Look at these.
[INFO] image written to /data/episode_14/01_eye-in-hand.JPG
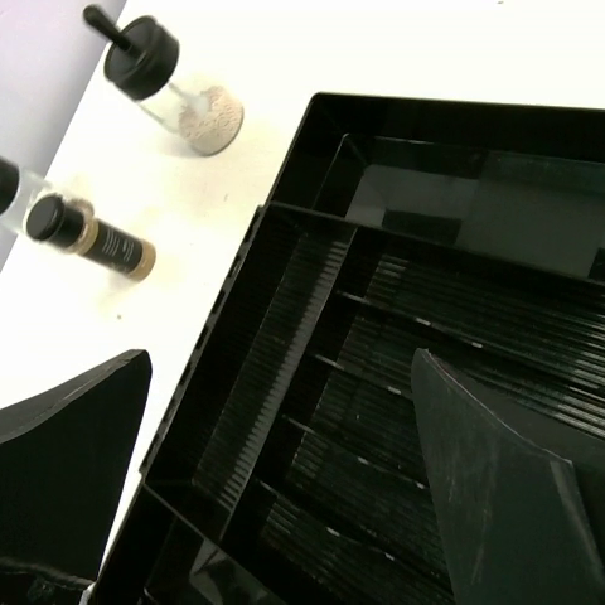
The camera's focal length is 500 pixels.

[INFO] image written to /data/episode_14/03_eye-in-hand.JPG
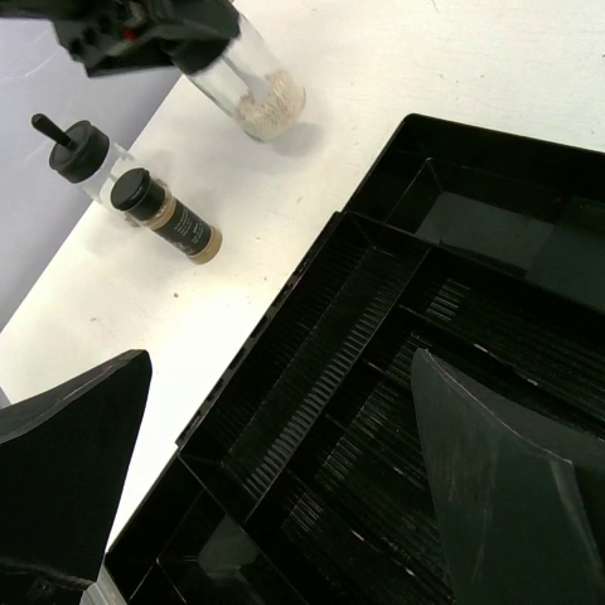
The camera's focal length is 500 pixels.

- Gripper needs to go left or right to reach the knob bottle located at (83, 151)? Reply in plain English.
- Relative to my fingers, the knob bottle located at (83, 151) is on my left.
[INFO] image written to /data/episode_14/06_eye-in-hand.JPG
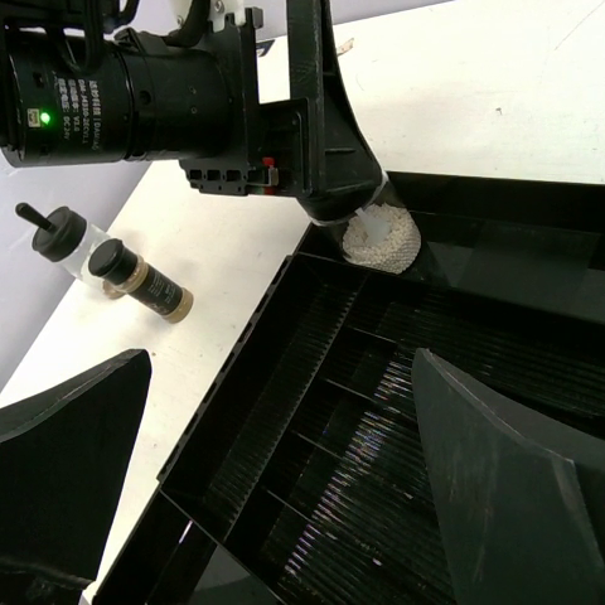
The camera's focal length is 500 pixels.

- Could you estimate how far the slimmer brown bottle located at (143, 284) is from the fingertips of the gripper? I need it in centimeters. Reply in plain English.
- The slimmer brown bottle located at (143, 284) lies roughly 36.6 centimetres from the fingertips.
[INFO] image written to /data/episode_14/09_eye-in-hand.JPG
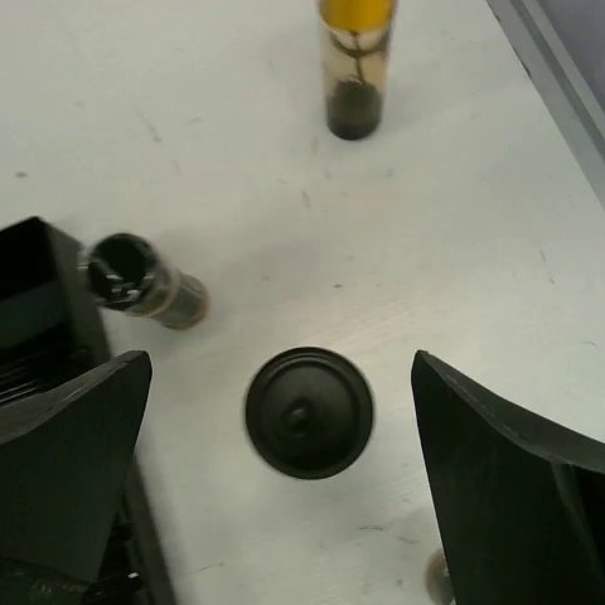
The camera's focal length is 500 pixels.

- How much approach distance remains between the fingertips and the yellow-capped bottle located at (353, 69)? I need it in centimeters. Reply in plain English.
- To be level with the yellow-capped bottle located at (353, 69), the gripper must still advance 21.5 centimetres.
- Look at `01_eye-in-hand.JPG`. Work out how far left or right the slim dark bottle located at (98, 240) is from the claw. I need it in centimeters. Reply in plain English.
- The left-right offset of the slim dark bottle located at (98, 240) with respect to the end effector is 16.7 centimetres to the left.
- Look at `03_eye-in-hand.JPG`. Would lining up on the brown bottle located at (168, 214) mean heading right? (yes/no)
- no
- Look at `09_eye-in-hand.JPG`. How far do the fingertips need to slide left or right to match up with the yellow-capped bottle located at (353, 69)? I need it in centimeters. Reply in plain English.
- I need to move sideways to line up with the yellow-capped bottle located at (353, 69), and the move is 3.7 centimetres to the right.
